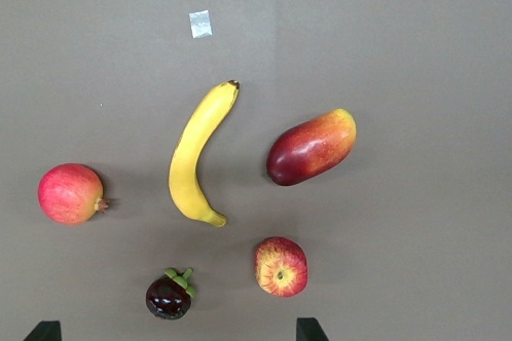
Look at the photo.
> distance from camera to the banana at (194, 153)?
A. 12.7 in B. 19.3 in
B
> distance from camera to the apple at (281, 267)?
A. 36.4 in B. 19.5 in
B
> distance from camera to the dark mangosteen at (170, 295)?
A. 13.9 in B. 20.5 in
B
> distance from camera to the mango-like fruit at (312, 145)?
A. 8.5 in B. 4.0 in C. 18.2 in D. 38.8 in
C
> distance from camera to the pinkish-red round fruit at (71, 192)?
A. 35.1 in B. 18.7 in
B
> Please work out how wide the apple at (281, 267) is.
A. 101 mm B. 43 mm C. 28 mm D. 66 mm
D
